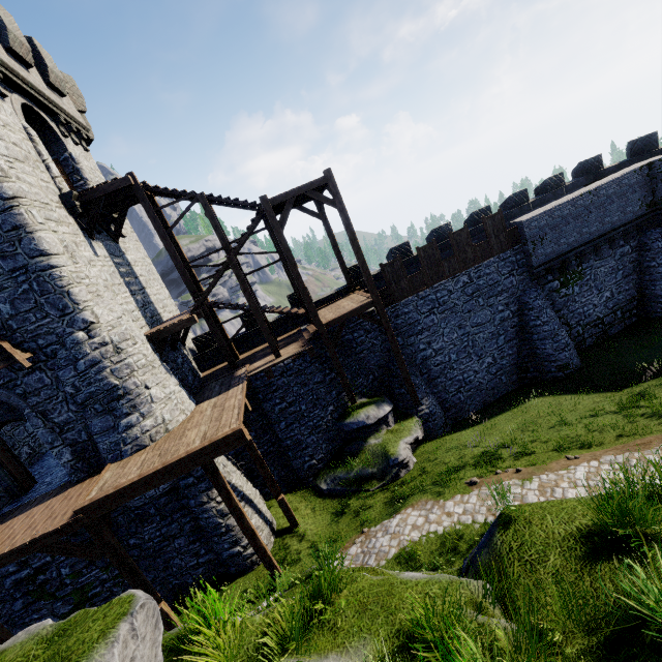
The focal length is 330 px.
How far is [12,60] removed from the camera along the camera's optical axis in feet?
42.2

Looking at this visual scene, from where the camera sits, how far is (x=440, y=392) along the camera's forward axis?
18.7 metres

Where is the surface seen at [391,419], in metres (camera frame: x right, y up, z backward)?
(3.02, -4.42, -16.55)

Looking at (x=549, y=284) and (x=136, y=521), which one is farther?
(x=549, y=284)

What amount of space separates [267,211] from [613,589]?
555 inches

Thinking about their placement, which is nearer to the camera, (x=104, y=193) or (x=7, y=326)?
(x=7, y=326)

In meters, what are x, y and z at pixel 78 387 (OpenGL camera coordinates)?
(-8.62, -1.92, -11.28)

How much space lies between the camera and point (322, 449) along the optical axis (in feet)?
51.6

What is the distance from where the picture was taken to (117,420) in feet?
38.3

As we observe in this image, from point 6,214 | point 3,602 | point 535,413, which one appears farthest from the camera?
point 535,413

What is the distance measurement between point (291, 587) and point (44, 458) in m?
15.1

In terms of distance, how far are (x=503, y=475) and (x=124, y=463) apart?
13.2 m

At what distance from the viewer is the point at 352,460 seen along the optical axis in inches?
610

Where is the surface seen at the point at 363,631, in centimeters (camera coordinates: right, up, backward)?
(45, -412, -454)

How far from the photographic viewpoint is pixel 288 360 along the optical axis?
1572 centimetres

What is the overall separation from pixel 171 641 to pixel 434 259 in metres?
16.6

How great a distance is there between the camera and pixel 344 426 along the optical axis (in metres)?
15.7

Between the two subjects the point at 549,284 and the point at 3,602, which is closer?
the point at 3,602

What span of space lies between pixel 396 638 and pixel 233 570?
34.3 ft

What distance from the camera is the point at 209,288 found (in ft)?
47.1

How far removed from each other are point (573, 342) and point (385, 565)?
17.4 metres

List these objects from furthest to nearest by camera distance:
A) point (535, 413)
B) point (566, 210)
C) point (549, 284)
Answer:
1. point (549, 284)
2. point (566, 210)
3. point (535, 413)

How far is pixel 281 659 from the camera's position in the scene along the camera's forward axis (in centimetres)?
439
